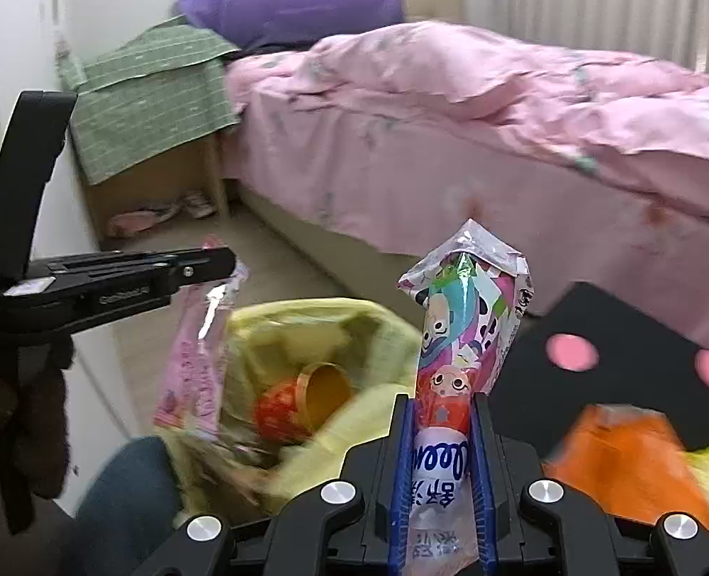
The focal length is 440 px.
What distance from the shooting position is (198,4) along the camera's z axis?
1.507 m

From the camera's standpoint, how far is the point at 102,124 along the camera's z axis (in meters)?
1.298

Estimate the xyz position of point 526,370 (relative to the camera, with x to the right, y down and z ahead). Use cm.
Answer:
(13.4, 6.6, 32.2)

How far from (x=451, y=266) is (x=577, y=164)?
1.595 ft

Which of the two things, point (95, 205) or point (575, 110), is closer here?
point (575, 110)

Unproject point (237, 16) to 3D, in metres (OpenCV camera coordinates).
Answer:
(-0.550, -1.130, 1.559)

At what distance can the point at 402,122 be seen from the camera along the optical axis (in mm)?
792

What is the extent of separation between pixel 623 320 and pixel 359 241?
0.762 metres

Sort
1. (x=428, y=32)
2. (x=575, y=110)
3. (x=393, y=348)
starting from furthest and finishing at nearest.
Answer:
(x=428, y=32)
(x=575, y=110)
(x=393, y=348)

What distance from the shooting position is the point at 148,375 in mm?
1100

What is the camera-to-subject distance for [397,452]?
0.090 metres

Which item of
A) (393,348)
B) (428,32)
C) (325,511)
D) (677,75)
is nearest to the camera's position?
(325,511)

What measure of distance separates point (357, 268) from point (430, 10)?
1.769m

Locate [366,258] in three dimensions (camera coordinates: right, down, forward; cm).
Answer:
(3.0, -7.1, 107.4)

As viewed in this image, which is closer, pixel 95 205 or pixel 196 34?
pixel 196 34

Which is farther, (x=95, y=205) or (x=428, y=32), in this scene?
(x=95, y=205)

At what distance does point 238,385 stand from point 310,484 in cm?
14.9

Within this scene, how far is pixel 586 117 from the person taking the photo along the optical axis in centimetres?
51.0

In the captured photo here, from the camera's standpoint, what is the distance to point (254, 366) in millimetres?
402

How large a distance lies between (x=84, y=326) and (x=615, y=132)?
56.7 cm

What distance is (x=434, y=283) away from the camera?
135 millimetres

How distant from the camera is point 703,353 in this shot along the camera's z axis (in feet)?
1.050

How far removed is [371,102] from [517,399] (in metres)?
0.734
